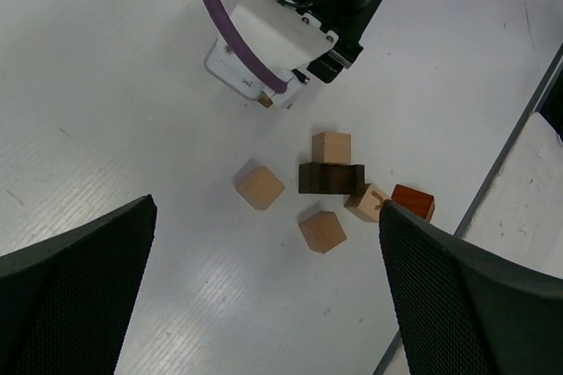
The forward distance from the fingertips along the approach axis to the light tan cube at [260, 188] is 0.121 metres.
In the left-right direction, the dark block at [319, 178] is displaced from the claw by 0.043 metres to the right.
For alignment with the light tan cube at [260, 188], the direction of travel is left.
